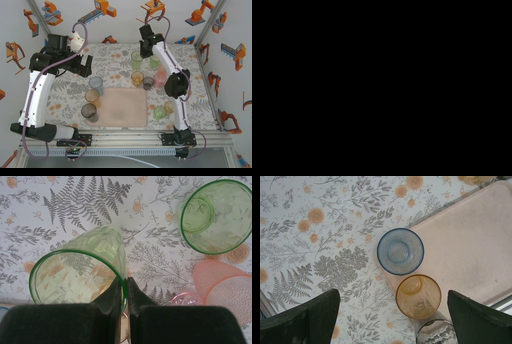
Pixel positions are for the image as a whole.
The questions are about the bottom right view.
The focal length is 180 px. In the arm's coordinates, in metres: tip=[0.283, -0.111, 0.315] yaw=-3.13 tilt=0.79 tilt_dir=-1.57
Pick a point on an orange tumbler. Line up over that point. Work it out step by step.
Orange tumbler: at (418, 296)
Where the gripper would land: (393, 274)
Gap right in the image ≈ 0.055 m
Gap up in the image ≈ -0.055 m
Image right, in the arm's axes = (cos(yaw), sin(yaw)) = (cos(-3.13), sin(-3.13)) = (-1.000, -0.012)
Image up, in the arm's axes = (-sin(yaw), cos(yaw)) = (0.012, -1.000)
Move = gap right · image right + gap up · image up = 0.055 · (-1.000, -0.012) + (-0.055) · (0.012, -1.000) = (-0.056, 0.054) m
New position = tip + move = (0.283, -0.111) + (-0.056, 0.054) = (0.227, -0.057) m
Distance to move = √((-0.056)² + 0.054²) = 0.078 m
Lined up before moving (within 0.02 m)? 0.078 ≥ 0.02, so no
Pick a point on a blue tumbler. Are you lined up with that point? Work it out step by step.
Blue tumbler: at (400, 251)
Where the gripper would land: (393, 274)
Gap right in the image ≈ 0.018 m
Gap up in the image ≈ 0.044 m
Image right, in the arm's axes = (cos(yaw), sin(yaw)) = (cos(-3.13), sin(-3.13)) = (-1.000, -0.012)
Image up, in the arm's axes = (-sin(yaw), cos(yaw)) = (0.012, -1.000)
Move = gap right · image right + gap up · image up = 0.018 · (-1.000, -0.012) + 0.044 · (0.012, -1.000) = (-0.017, -0.044) m
New position = tip + move = (0.283, -0.111) + (-0.017, -0.044) = (0.266, -0.155) m
Distance to move = √((-0.017)² + (-0.044)²) = 0.047 m
Lined up (within 0.02 m)? 0.047 ≥ 0.02, so no
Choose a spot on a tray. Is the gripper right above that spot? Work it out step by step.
Tray: at (473, 248)
Where the gripper would land: (393, 274)
Gap right in the image ≈ 0.205 m
Gap up in the image ≈ 0.053 m
Image right, in the arm's axes = (cos(yaw), sin(yaw)) = (cos(-3.13), sin(-3.13)) = (-1.000, -0.012)
Image up, in the arm's axes = (-sin(yaw), cos(yaw)) = (0.012, -1.000)
Move = gap right · image right + gap up · image up = 0.205 · (-1.000, -0.012) + 0.053 · (0.012, -1.000) = (-0.204, -0.055) m
New position = tip + move = (0.283, -0.111) + (-0.204, -0.055) = (0.079, -0.166) m
Distance to move = √((-0.204)² + (-0.055)²) = 0.211 m
Lined up (within 0.02 m)? 0.211 ≥ 0.02, so no
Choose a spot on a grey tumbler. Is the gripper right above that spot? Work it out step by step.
Grey tumbler: at (436, 338)
Where the gripper would land: (393, 274)
Gap right in the image ≈ 0.083 m
Gap up in the image ≈ -0.126 m
Image right, in the arm's axes = (cos(yaw), sin(yaw)) = (cos(-3.13), sin(-3.13)) = (-1.000, -0.012)
Image up, in the arm's axes = (-sin(yaw), cos(yaw)) = (0.012, -1.000)
Move = gap right · image right + gap up · image up = 0.083 · (-1.000, -0.012) + (-0.126) · (0.012, -1.000) = (-0.085, 0.125) m
New position = tip + move = (0.283, -0.111) + (-0.085, 0.125) = (0.198, 0.014) m
Distance to move = √((-0.085)² + 0.125²) = 0.151 m
Lined up (within 0.02 m)? 0.151 ≥ 0.02, so no
